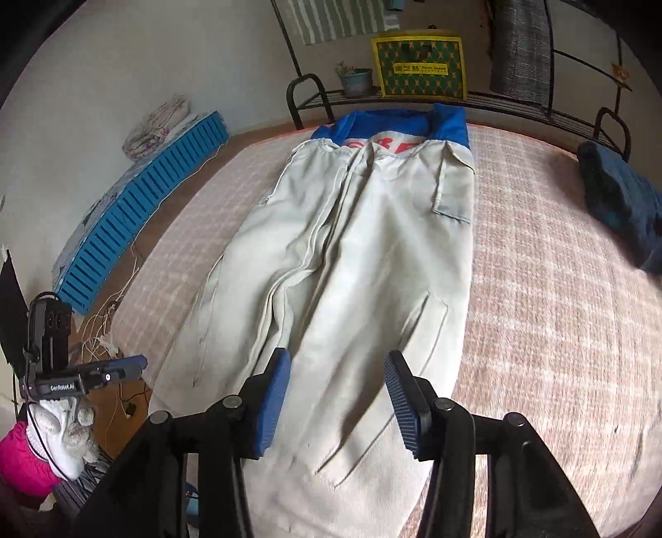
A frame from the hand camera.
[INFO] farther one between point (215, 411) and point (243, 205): point (243, 205)
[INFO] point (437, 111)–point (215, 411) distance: 21.2 in
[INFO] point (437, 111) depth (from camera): 14.7 in
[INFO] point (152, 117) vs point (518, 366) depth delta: 45.1 in
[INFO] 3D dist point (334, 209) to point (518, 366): 9.5 in
